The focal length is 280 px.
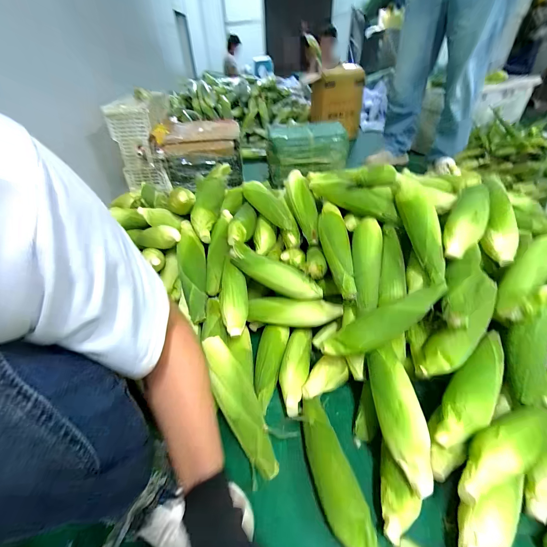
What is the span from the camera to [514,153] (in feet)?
4.726

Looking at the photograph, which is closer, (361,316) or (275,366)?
(361,316)

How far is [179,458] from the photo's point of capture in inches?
11.02

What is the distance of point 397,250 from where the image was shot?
609 millimetres

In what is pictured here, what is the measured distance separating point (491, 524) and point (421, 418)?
15.8 cm

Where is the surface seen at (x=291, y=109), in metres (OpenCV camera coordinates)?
(0.132, -1.198, 2.028)

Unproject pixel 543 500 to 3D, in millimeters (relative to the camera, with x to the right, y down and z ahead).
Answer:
(412, 346, 424)

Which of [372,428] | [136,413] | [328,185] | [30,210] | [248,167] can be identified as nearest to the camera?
[30,210]

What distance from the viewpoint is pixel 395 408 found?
0.465m

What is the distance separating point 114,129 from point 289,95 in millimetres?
1490

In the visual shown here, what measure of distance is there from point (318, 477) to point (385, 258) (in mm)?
436

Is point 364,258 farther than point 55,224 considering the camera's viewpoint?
Yes

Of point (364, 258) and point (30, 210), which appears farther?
point (364, 258)

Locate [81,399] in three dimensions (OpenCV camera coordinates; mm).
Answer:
(-133, 87, 192)

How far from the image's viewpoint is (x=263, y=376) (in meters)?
0.596

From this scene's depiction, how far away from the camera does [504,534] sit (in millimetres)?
395

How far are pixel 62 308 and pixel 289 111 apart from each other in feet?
7.301

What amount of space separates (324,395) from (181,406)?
38.7 cm

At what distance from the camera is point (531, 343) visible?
19.71 inches

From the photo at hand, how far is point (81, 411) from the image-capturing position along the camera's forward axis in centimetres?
18.9

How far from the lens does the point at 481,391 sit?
0.471 m

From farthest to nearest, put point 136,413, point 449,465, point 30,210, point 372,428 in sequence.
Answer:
point 372,428
point 449,465
point 136,413
point 30,210

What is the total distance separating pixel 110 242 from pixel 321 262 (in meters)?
0.452
